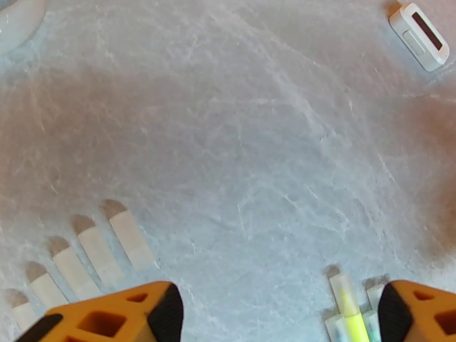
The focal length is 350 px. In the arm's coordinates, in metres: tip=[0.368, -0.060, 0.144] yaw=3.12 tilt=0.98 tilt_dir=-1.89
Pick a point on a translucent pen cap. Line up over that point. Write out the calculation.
Translucent pen cap: pixel (337, 329)
Going straight down, the gripper lands at: (168, 276)
Gap right in the image ≈ 0.126 m
Gap up in the image ≈ -0.044 m
Image right, in the arm's axes = (cos(yaw), sin(yaw)) = (cos(3.12), sin(3.12)) = (-1.000, 0.022)
Image up, in the arm's axes = (-sin(yaw), cos(yaw)) = (-0.022, -1.000)
Move = gap right × image right + gap up × image up = 0.126 × (-1.000, 0.022) + (-0.044) × (-0.022, -1.000) = (-0.125, 0.047) m
New position = tip + move = (0.368, -0.060) + (-0.125, 0.047) = (0.243, -0.013) m
Distance to move = √((-0.125)² + 0.047²) = 0.134 m
Lined up to begin with (within 0.02 m)? 0.134 ≥ 0.02, so no
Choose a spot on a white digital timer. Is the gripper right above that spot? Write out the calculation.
White digital timer: pixel (409, 22)
Going straight down, the gripper lands at: (168, 276)
Gap right in the image ≈ 0.250 m
Gap up in the image ≈ 0.277 m
Image right, in the arm's axes = (cos(yaw), sin(yaw)) = (cos(3.12), sin(3.12)) = (-1.000, 0.022)
Image up, in the arm's axes = (-sin(yaw), cos(yaw)) = (-0.022, -1.000)
Move = gap right × image right + gap up × image up = 0.250 × (-1.000, 0.022) + 0.277 × (-0.022, -1.000) = (-0.256, -0.272) m
New position = tip + move = (0.368, -0.060) + (-0.256, -0.272) = (0.112, -0.332) m
Distance to move = √((-0.256)² + (-0.272)²) = 0.374 m
Lined up (within 0.02 m)? 0.374 ≥ 0.02, so no
